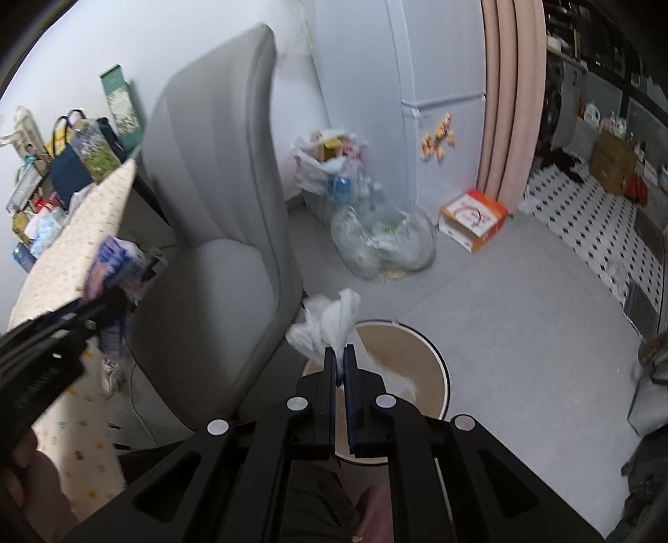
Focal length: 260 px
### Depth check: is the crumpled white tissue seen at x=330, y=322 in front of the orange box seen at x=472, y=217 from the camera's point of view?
yes

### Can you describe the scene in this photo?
A black gripper is in the foreground of a cluttered room, with a crumpled white tissue at its tips and a round bin below. A grey upholstered chair stands beside a table with a patterned cover and assorted items on it. Farther back are a pale fridge-like cabinet, filled plastic bags on the floor and a pinkish curtain beside an opening to another area.

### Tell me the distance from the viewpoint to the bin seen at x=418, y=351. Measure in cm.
42.4 centimeters

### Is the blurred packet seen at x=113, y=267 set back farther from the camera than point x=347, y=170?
no

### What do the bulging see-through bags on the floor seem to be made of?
They seem to be made of thin plastic.

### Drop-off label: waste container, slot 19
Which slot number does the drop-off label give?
Slot 19

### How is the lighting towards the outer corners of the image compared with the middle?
Darker at the corners

